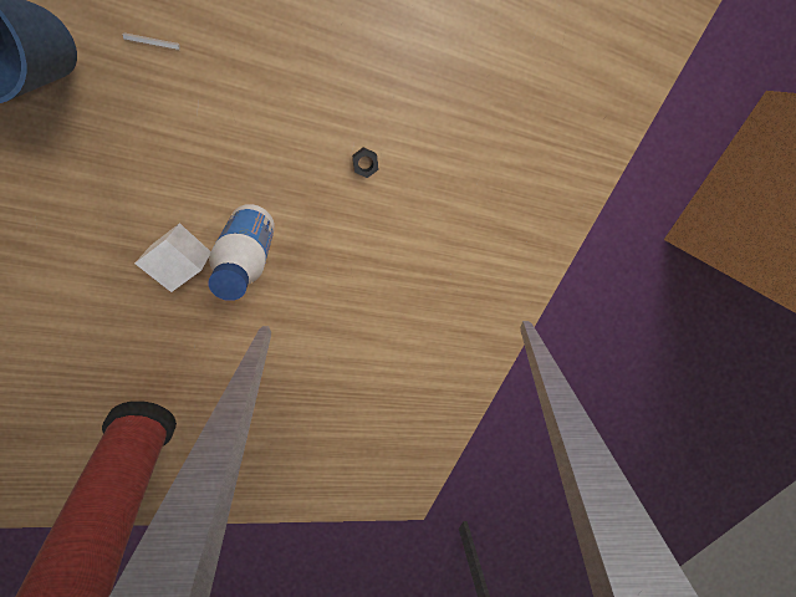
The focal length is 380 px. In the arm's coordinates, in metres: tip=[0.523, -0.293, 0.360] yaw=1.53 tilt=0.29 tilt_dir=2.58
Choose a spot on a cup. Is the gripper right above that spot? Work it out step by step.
Cup: pixel (36, 49)
Where the gripper would land: (351, 154)
Offset right in the image ≈ -0.217 m
Offset up in the image ≈ 0.096 m
Image right, in the arm's axes = (cos(yaw), sin(yaw)) = (cos(1.53), sin(1.53)) = (0.041, 0.999)
Image up, in the arm's axes = (-sin(yaw), cos(yaw)) = (-0.999, 0.041)
Move = offset right × image right + offset up × image up = -0.217 × (0.041, 0.999) + 0.096 × (-0.999, 0.041) = (-0.105, -0.213) m
New position = tip + move = (0.523, -0.293) + (-0.105, -0.213) = (0.418, -0.506) m
Distance to move = √((-0.105)² + (-0.213)²) = 0.237 m
Lined up (within 0.02 m)? 0.237 ≥ 0.02, so no
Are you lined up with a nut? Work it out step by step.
Nut: pixel (371, 168)
Where the gripper would land: (351, 154)
Offset right in the image ≈ 0.020 m
Offset up in the image ≈ -0.014 m
Image right, in the arm's axes = (cos(yaw), sin(yaw)) = (cos(1.53), sin(1.53)) = (0.041, 0.999)
Image up, in the arm's axes = (-sin(yaw), cos(yaw)) = (-0.999, 0.041)
Move = offset right × image right + offset up × image up = 0.020 × (0.041, 0.999) + (-0.014) × (-0.999, 0.041) = (0.015, 0.019) m
New position = tip + move = (0.523, -0.293) + (0.015, 0.019) = (0.538, -0.274) m
Distance to move = √(0.015² + 0.019²) = 0.024 m
Lined up (within 0.02 m)? 0.024 ≥ 0.02, so no
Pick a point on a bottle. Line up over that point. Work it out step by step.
Bottle: pixel (240, 251)
Where the gripper would land: (351, 154)
Offset right in the image ≈ -0.108 m
Offset up in the image ≈ -0.054 m
Image right, in the arm's axes = (cos(yaw), sin(yaw)) = (cos(1.53), sin(1.53)) = (0.041, 0.999)
Image up, in the arm's axes = (-sin(yaw), cos(yaw)) = (-0.999, 0.041)
Move = offset right × image right + offset up × image up = -0.108 × (0.041, 0.999) + (-0.054) × (-0.999, 0.041) = (0.050, -0.110) m
New position = tip + move = (0.523, -0.293) + (0.050, -0.110) = (0.573, -0.403) m
Distance to move = √(0.050² + (-0.110)²) = 0.121 m
Lined up before the move (within 0.02 m)? 0.121 ≥ 0.02, so no
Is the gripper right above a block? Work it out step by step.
Block: pixel (174, 258)
Where the gripper would land: (351, 154)
Offset right in the image ≈ -0.192 m
Offset up in the image ≈ -0.084 m
Image right, in the arm's axes = (cos(yaw), sin(yaw)) = (cos(1.53), sin(1.53)) = (0.041, 0.999)
Image up, in the arm's axes = (-sin(yaw), cos(yaw)) = (-0.999, 0.041)
Move = offset right × image right + offset up × image up = -0.192 × (0.041, 0.999) + (-0.084) × (-0.999, 0.041) = (0.076, -0.195) m
New position = tip + move = (0.523, -0.293) + (0.076, -0.195) = (0.599, -0.488) m
Distance to move = √(0.076² + (-0.195)²) = 0.209 m
Lined up (within 0.02 m)? 0.209 ≥ 0.02, so no
